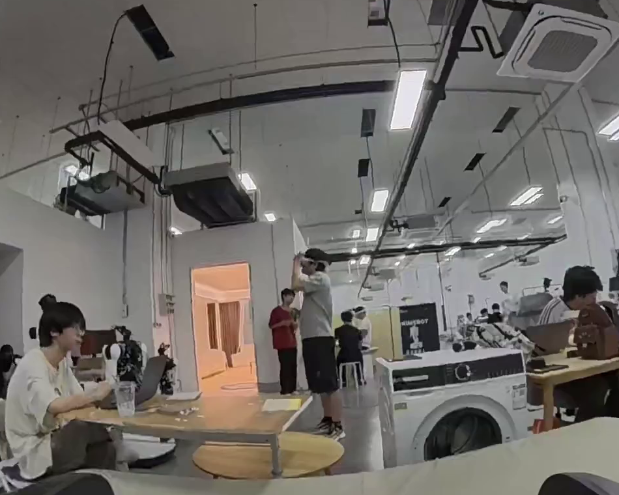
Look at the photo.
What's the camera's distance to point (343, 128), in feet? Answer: 25.0 ft.
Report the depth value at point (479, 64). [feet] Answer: 18.2 ft.
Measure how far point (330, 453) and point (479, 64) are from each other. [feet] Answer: 21.0 ft.
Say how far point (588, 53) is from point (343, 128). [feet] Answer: 17.8 ft.
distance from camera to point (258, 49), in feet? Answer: 17.1 ft.
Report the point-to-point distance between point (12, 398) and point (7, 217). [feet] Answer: 12.3 ft.
